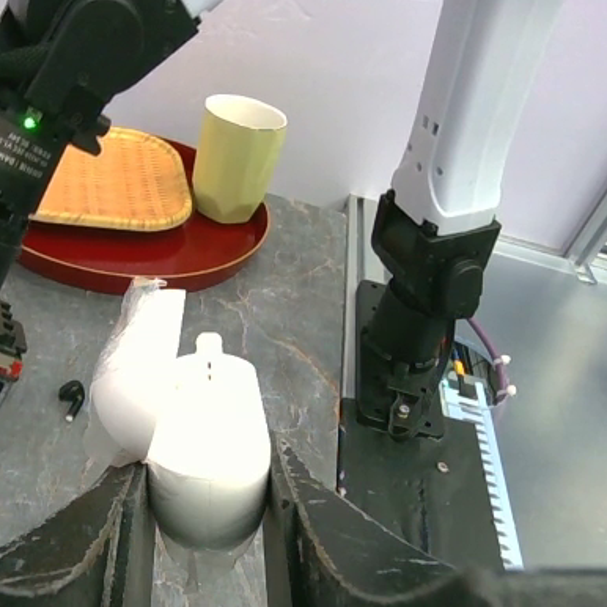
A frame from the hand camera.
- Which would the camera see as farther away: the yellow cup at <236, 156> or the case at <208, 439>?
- the yellow cup
